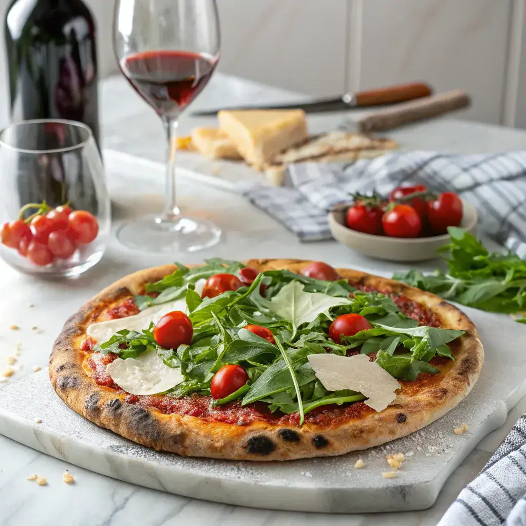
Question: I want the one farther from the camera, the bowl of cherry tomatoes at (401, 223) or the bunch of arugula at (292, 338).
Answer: bowl of cherry tomatoes

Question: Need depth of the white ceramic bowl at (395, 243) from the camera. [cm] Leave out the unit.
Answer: 105

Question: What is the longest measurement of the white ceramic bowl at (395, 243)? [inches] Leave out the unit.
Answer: 5

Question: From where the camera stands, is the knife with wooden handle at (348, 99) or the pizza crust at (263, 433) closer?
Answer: pizza crust

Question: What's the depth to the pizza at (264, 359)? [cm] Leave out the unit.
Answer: 84

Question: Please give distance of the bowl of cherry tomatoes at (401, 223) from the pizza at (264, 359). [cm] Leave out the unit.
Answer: 27

